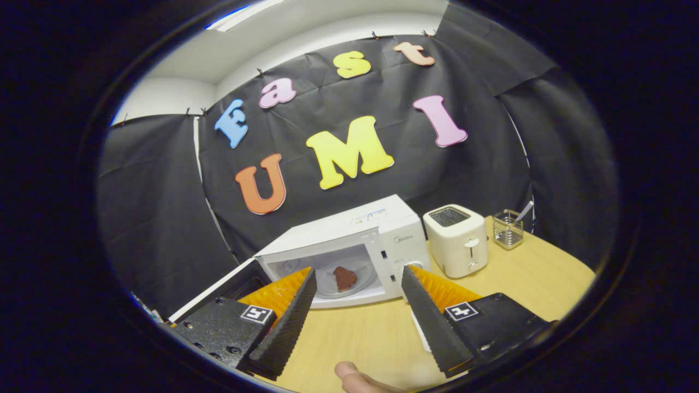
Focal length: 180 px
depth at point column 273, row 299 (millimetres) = 85
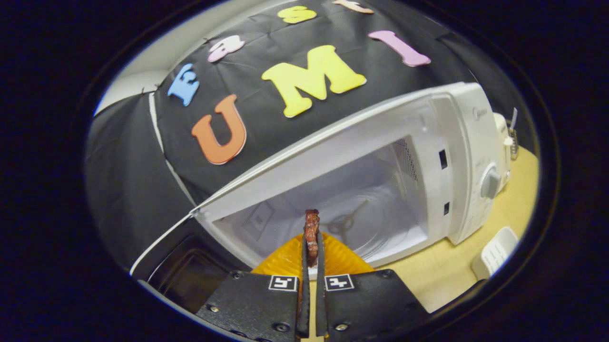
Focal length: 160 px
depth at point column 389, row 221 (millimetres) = 246
